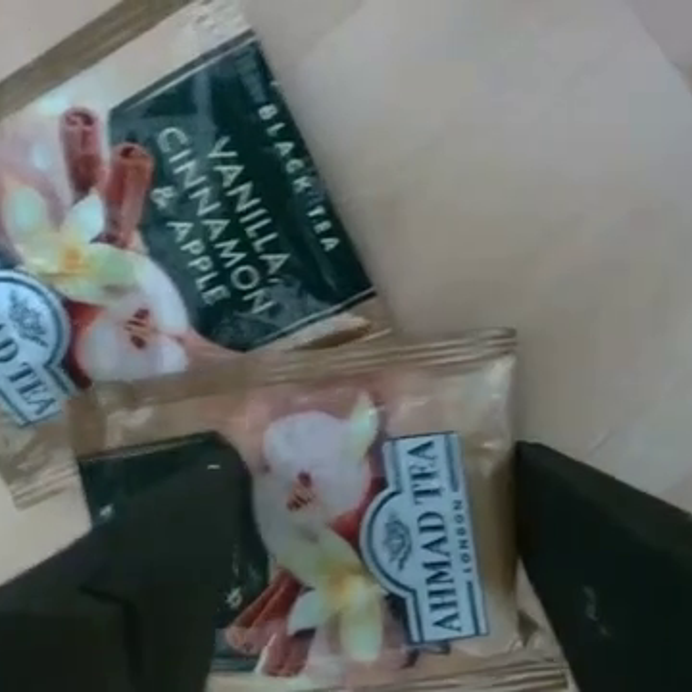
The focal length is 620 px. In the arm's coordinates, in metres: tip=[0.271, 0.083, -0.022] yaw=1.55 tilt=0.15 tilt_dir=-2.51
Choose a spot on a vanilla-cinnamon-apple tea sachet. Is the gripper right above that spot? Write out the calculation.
Vanilla-cinnamon-apple tea sachet: at (366, 510)
Spot straight below the gripper: (370, 460)
Error right in the image ≈ -0.001 m
Error up in the image ≈ 0.002 m
Image right, in the arm's axes = (cos(yaw), sin(yaw)) = (cos(1.55), sin(1.55)) = (0.021, 1.000)
Image up, in the arm's axes = (-sin(yaw), cos(yaw)) = (-1.000, 0.021)
Move = error right × image right + error up × image up = -0.001 × (0.021, 1.000) + 0.002 × (-1.000, 0.021) = (-0.002, -0.001) m
Goal = tip + move = (0.271, 0.083) + (-0.002, -0.001) = (0.269, 0.082) m
Distance to move = √((-0.002)² + (-0.001)²) = 0.002 m
Lined up (within 0.02 m)? 0.002 < 0.02, so yes
